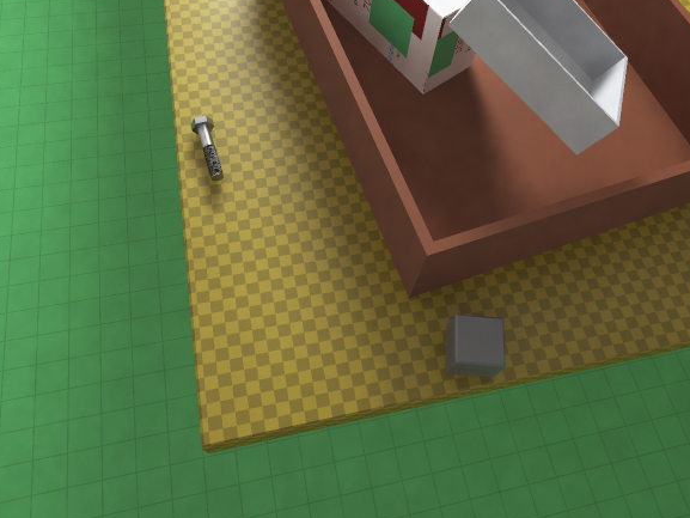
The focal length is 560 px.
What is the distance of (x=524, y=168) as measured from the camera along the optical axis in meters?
0.461

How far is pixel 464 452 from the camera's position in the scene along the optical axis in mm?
1014

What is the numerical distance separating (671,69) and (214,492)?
0.899 meters

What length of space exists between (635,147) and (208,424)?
0.409 meters

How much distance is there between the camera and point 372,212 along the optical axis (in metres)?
0.440

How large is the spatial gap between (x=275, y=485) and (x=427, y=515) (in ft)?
0.859

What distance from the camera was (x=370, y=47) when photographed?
0.508 meters

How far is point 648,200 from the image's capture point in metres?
0.409

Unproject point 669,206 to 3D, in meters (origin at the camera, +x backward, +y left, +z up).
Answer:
(-0.445, -0.264, 0.043)

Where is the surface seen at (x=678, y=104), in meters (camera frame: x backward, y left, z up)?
(-0.478, -0.295, 0.136)

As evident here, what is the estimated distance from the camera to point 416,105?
0.483 m

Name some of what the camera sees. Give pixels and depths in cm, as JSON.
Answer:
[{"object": "cube", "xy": [475, 346], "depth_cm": 36.6}, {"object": "tray", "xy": [533, 60], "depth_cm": 34.6}, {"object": "bolt", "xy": [208, 145], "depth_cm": 44.5}]

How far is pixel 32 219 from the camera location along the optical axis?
1.163 metres

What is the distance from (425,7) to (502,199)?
0.161m

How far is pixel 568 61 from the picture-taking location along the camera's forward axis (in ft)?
1.424
